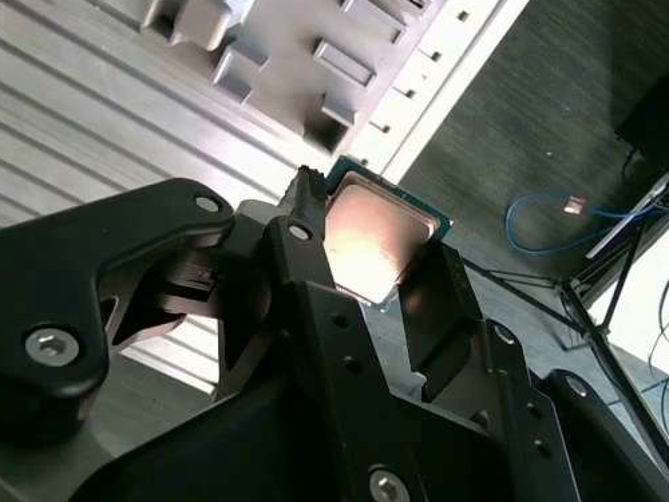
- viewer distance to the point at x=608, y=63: 50.1 in.
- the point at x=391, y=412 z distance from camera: 3.0 in.
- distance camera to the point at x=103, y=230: 3.5 in.
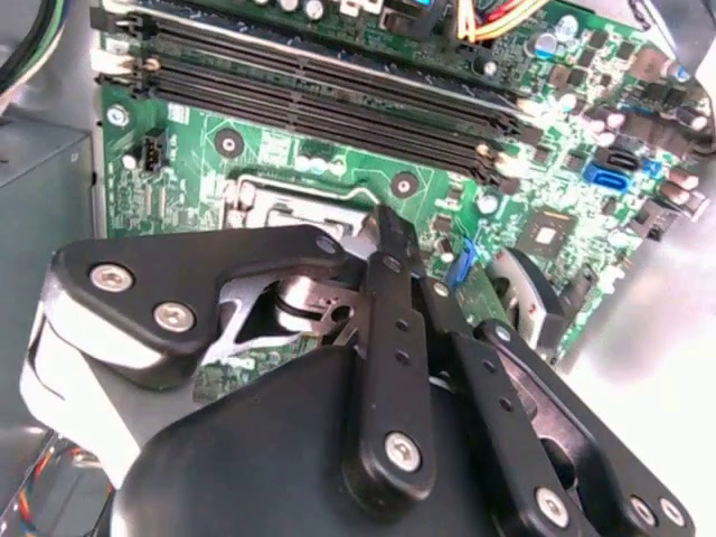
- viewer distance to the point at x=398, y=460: 2.5 in.
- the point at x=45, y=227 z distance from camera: 6.6 in.
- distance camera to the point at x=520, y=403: 3.5 in.
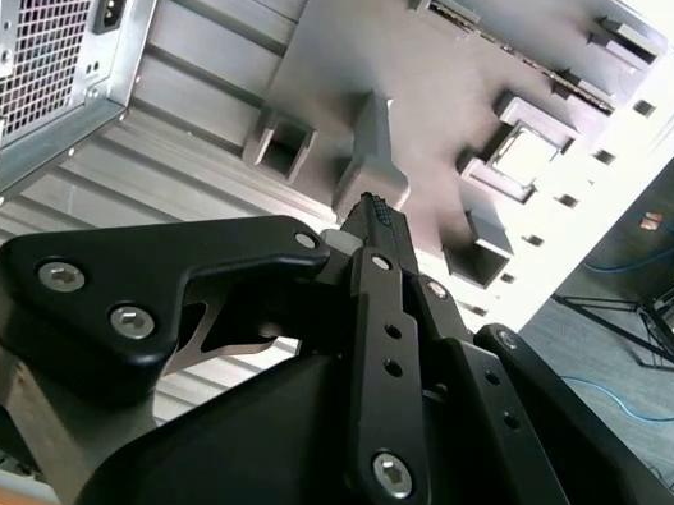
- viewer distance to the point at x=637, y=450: 70.3 in.
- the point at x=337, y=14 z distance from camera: 12.7 in.
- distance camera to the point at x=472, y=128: 13.9 in.
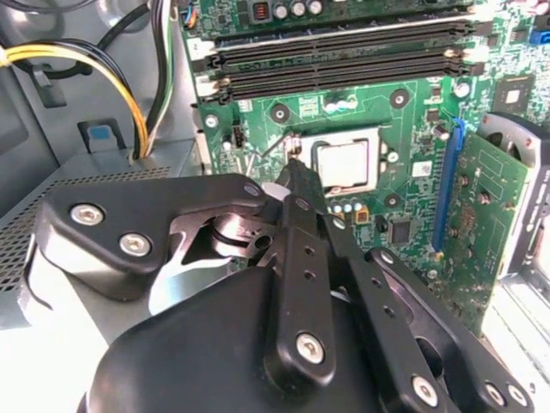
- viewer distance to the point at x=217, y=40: 7.1 in.
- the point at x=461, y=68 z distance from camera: 7.4 in.
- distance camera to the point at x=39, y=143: 8.8 in.
